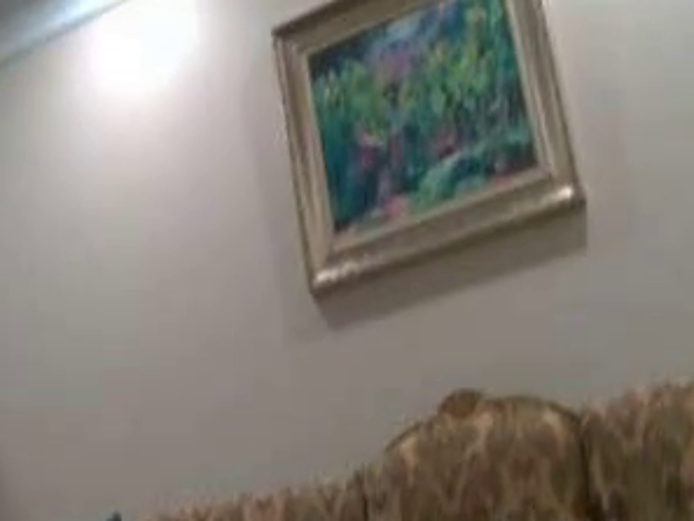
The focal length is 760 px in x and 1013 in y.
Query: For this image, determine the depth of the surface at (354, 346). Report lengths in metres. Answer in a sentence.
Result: The image puts the surface at (354, 346) at a depth of 2.31 m.
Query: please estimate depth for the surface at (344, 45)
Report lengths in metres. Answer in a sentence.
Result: The depth of the surface at (344, 45) is 2.40 m.
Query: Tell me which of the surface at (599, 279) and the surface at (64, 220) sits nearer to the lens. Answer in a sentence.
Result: Depth-wise, of the surface at (599, 279) and the surface at (64, 220), the nearer is the surface at (599, 279).
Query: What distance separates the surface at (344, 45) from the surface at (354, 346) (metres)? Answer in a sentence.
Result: Measured point to point, the surface at (344, 45) and the surface at (354, 346) are 0.70 m apart.
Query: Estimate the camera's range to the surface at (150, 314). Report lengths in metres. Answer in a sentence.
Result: The surface at (150, 314) lies at roughly 2.49 m from the camera.
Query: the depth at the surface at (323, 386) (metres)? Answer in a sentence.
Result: The distance from the camera to the surface at (323, 386) is 2.31 m.
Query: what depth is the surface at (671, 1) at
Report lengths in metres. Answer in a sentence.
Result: From the lens, the surface at (671, 1) is about 2.20 m away.
